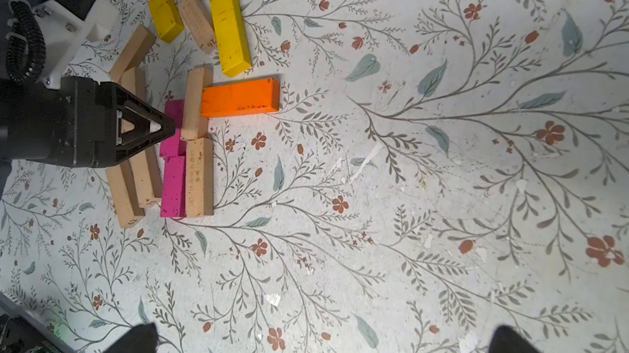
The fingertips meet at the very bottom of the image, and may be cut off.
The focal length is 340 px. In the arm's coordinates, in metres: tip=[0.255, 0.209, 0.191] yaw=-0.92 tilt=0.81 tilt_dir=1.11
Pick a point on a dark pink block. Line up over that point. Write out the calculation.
Dark pink block: pixel (172, 147)
Where the gripper would land: (427, 282)
Offset right in the image ≈ -0.258 m
Offset up in the image ≈ 0.117 m
Image right, in the arm's axes = (cos(yaw), sin(yaw)) = (cos(-0.92), sin(-0.92)) = (0.606, -0.796)
Image up, in the arm's axes = (-sin(yaw), cos(yaw)) = (0.796, 0.606)
Move = offset right * image right + offset up * image up = -0.258 * (0.606, -0.796) + 0.117 * (0.796, 0.606) = (-0.063, 0.276) m
Target = tip + move = (0.255, 0.209) + (-0.063, 0.276) = (0.192, 0.485) m
Length of the move = sqrt((-0.063)^2 + 0.276^2) = 0.283 m
Lined up before moving (within 0.02 m)? 0.283 >= 0.02, so no
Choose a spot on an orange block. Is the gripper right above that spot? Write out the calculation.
Orange block: pixel (250, 97)
Where the gripper would land: (427, 282)
Offset right in the image ≈ -0.156 m
Offset up in the image ≈ 0.154 m
Image right, in the arm's axes = (cos(yaw), sin(yaw)) = (cos(-0.92), sin(-0.92)) = (0.606, -0.796)
Image up, in the arm's axes = (-sin(yaw), cos(yaw)) = (0.796, 0.606)
Move = offset right * image right + offset up * image up = -0.156 * (0.606, -0.796) + 0.154 * (0.796, 0.606) = (0.028, 0.217) m
Target = tip + move = (0.255, 0.209) + (0.028, 0.217) = (0.283, 0.426) m
Length of the move = sqrt(0.028^2 + 0.217^2) = 0.219 m
Lined up (within 0.02 m)? 0.219 >= 0.02, so no
